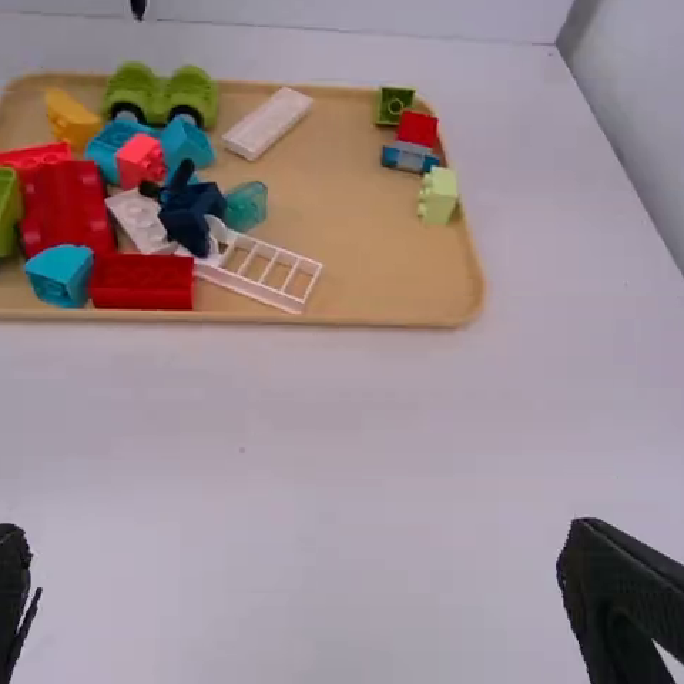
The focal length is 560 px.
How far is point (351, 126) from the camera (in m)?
0.51
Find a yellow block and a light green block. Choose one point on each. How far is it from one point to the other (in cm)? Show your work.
Yellow block: pixel (76, 124), depth ≈ 42.7 cm
Light green block: pixel (438, 198), depth ≈ 42.1 cm
Difference across the image ≈ 28.3 cm
Depth difference = 42.7 - 42.1 = 0.6 cm
Distance = √(difference across the image² + depth difference²) = √(28.3² + 0.6²) = 28.3 cm
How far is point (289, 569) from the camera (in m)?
0.29
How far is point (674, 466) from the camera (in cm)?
34.7
